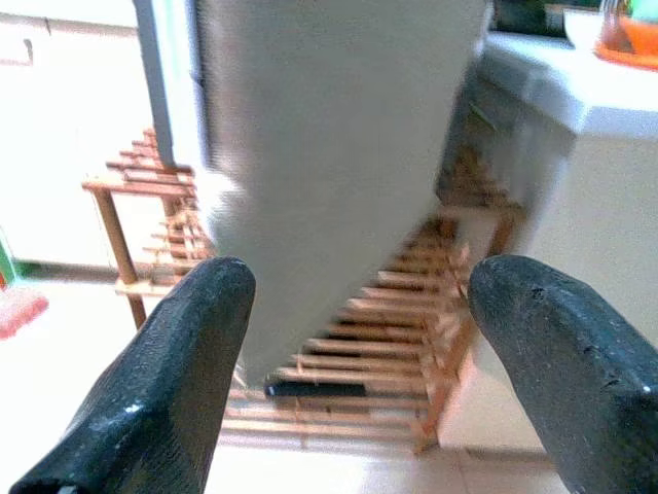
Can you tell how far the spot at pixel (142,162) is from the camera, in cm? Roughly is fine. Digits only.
57

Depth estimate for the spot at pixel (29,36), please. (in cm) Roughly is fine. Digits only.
84

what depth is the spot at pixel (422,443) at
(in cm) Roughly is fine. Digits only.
85

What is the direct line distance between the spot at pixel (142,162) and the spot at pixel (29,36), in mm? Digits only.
536

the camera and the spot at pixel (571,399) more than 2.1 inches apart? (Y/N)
Y

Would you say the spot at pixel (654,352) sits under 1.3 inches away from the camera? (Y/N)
N

